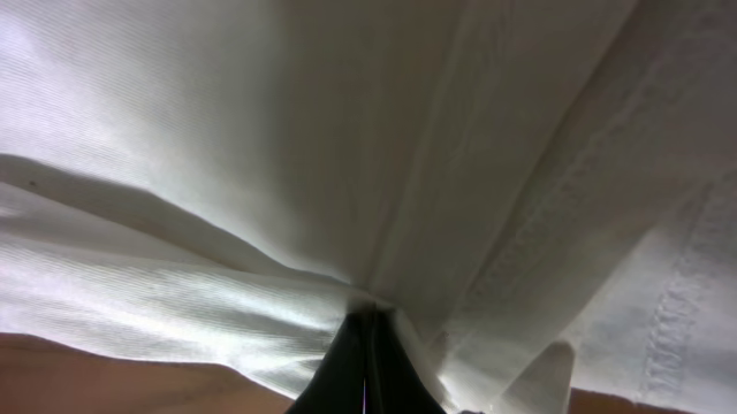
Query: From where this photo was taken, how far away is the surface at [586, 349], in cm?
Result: Approx. 9.5 cm.
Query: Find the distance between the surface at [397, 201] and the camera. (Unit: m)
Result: Approx. 0.084 m.
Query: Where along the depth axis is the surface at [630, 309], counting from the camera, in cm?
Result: Approx. 8.8 cm.
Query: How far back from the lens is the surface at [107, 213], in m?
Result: Approx. 0.099 m.
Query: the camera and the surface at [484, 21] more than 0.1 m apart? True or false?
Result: False.
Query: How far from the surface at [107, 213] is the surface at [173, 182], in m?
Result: Approx. 0.026 m.
